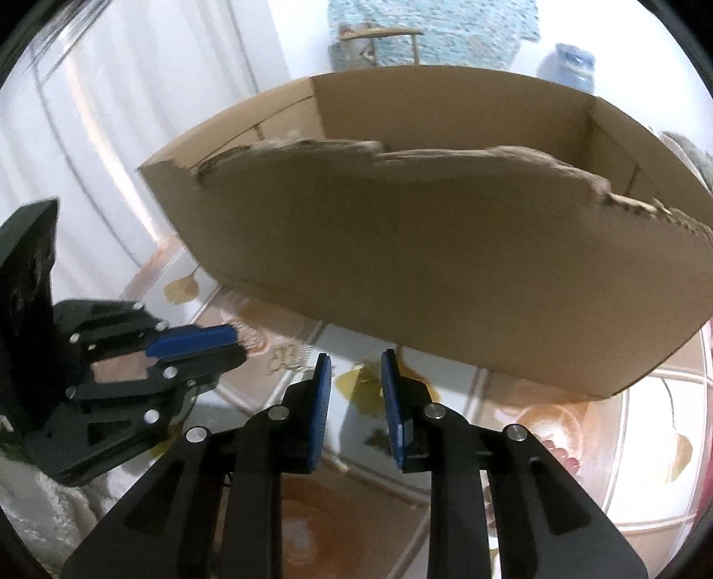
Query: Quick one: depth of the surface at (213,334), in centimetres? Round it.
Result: about 14 centimetres
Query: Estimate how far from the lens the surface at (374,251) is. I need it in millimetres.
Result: about 92 millimetres
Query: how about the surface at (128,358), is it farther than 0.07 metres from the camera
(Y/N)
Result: Y
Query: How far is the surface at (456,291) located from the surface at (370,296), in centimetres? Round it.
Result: about 4 centimetres
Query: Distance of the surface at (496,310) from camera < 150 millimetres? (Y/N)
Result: Y
